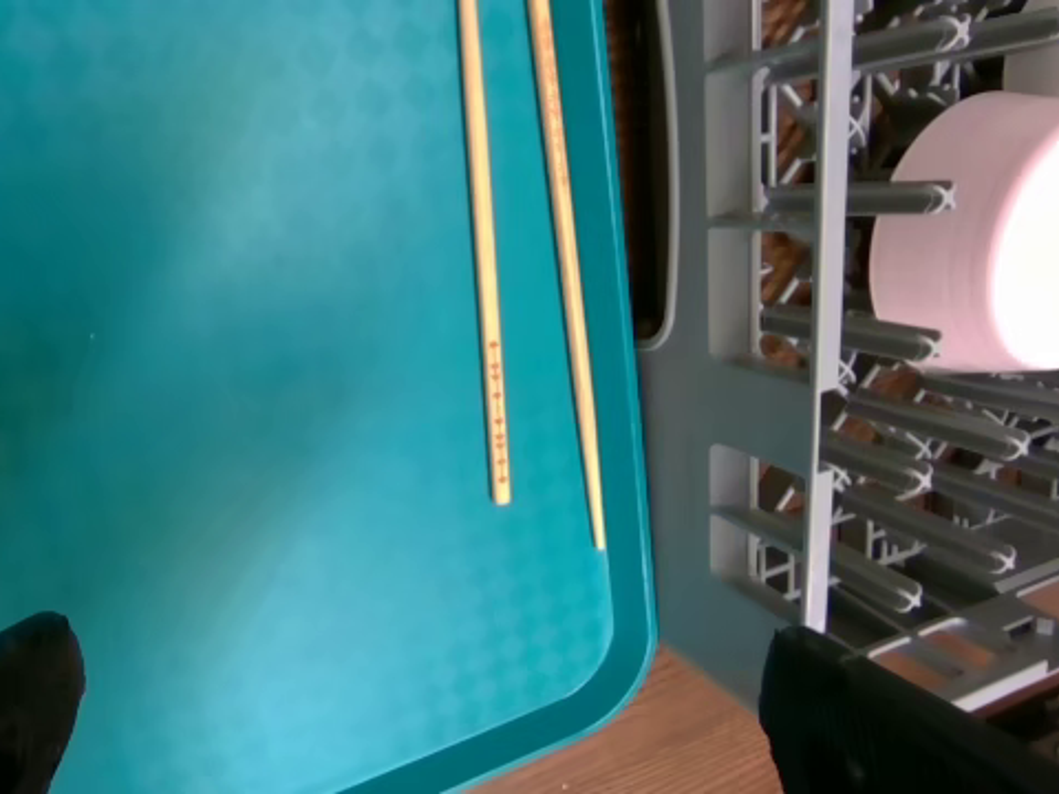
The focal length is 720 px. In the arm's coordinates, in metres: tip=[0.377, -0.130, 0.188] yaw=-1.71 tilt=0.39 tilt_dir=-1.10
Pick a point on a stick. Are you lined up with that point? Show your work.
Stick: at (477, 129)
Spot straight below the gripper: (258, 375)
Error right in the image ~ 0.084 m
Error up in the image ~ 0.092 m
Image right, in the arm's axes = (cos(yaw), sin(yaw)) = (cos(-1.71), sin(-1.71)) = (-0.139, -0.990)
Image up, in the arm's axes = (-sin(yaw), cos(yaw)) = (0.990, -0.139)
Move = error right * image right + error up * image up = 0.084 * (-0.139, -0.990) + 0.092 * (0.990, -0.139) = (0.079, -0.096) m
New position = tip + move = (0.377, -0.130) + (0.079, -0.096) = (0.456, -0.226) m
Distance to move = sqrt(0.079**2 + (-0.096)**2) = 0.124 m
Lined up (within 0.02 m)? 0.124 >= 0.02, so no
